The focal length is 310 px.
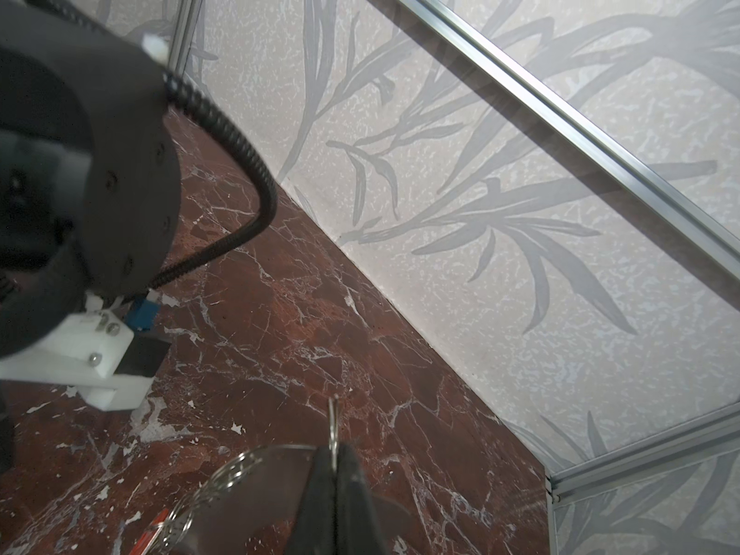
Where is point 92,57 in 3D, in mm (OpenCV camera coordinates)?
(-68, -50, 69)

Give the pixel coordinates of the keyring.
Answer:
[249, 495]

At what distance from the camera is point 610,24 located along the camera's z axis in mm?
459

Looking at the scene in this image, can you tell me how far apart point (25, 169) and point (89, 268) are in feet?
0.085

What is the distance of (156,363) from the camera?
0.184 meters

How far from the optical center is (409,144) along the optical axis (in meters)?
0.593

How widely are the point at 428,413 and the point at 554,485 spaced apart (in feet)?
1.056

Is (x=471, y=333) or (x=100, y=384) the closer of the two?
(x=100, y=384)

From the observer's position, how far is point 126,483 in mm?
218

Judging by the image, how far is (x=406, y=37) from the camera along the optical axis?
0.547 m

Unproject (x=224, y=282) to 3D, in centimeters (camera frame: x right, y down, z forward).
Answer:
(-19.9, 0.7, 40.3)

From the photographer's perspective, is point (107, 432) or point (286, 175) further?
point (286, 175)

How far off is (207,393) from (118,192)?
10.66 inches

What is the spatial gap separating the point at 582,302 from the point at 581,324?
0.119ft

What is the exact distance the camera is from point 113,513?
0.668 feet

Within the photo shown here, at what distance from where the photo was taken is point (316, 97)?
63.7 centimetres

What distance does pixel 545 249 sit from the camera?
555mm

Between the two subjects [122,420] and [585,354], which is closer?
[122,420]
